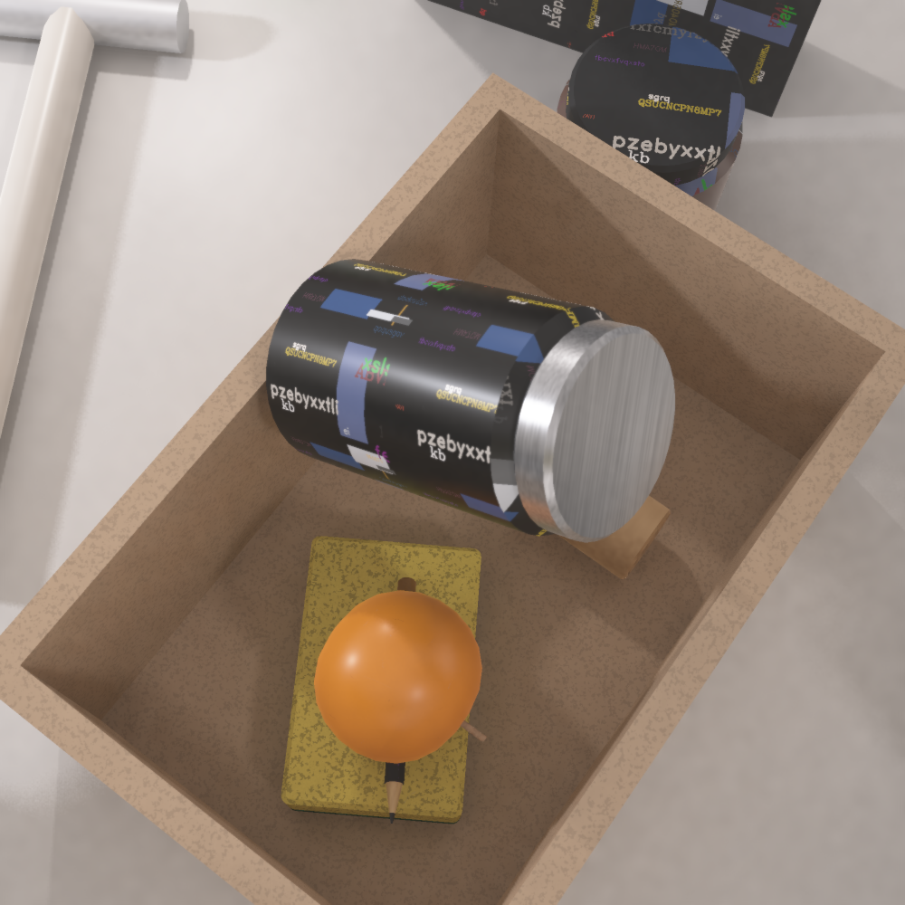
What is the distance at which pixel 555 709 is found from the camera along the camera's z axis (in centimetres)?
55.3

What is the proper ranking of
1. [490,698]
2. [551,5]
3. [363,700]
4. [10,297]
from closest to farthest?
[363,700], [490,698], [10,297], [551,5]

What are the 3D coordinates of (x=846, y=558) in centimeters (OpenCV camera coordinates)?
(17.5, 4.7, 58.2)

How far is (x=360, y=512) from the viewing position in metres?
0.58

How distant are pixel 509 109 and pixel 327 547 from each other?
192 millimetres

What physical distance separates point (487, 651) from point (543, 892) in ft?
0.51

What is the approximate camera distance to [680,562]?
57.6cm

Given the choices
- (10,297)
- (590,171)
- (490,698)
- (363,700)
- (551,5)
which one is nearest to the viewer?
(363,700)

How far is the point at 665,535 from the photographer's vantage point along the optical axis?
0.58 metres

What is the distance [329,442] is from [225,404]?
4.5 cm

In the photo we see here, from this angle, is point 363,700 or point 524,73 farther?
point 524,73

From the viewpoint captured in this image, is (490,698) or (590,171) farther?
(490,698)

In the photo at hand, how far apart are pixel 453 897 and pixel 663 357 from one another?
0.24 m

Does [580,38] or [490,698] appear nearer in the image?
[490,698]

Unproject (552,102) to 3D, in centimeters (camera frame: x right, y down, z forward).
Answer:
(5.1, -17.7, 66.2)

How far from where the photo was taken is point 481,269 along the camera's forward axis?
62.5 centimetres

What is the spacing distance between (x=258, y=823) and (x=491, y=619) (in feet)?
0.42

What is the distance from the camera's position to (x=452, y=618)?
470mm

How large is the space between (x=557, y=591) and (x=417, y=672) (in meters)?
0.14

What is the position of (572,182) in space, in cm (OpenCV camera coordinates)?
(4.8, -10.9, 52.8)

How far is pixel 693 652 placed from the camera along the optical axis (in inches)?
17.47

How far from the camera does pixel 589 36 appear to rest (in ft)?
2.16

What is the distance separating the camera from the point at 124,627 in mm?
504
